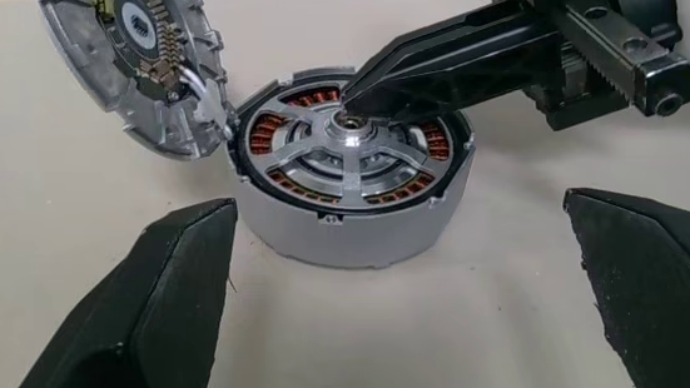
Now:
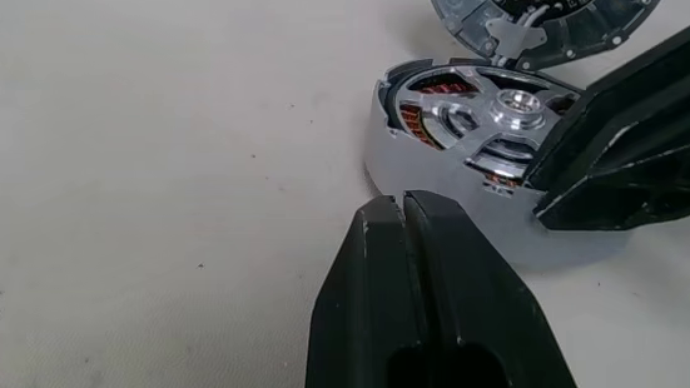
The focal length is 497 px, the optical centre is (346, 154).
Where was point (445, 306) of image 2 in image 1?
on the gripper
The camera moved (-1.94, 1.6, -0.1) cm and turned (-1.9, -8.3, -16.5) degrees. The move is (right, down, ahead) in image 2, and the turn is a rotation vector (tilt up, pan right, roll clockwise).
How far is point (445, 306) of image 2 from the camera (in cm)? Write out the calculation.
Match in image 1: it moves with the camera, so can't triangulate
Depth ≈ 6.3 cm
